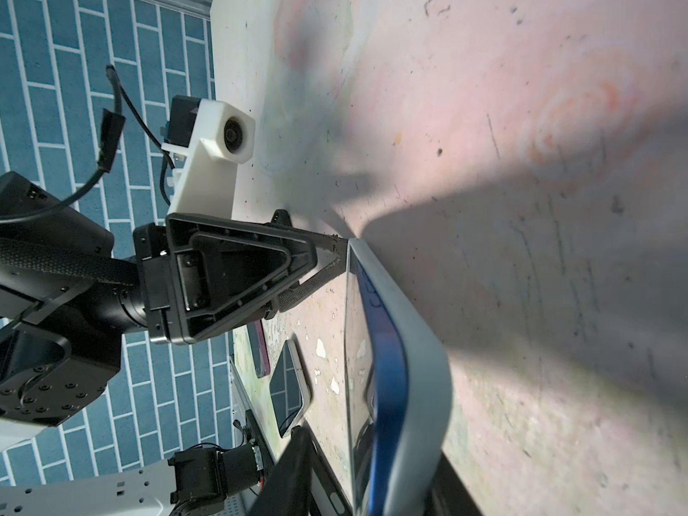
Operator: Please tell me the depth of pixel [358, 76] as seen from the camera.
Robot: 19.5 cm
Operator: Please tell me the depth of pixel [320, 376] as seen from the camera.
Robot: 28.6 cm
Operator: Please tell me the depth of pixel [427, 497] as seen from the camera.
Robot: 6.7 cm
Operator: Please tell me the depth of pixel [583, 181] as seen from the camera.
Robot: 9.3 cm
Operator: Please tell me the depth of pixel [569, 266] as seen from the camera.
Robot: 9.8 cm
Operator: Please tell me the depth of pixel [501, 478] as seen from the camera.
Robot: 12.4 cm
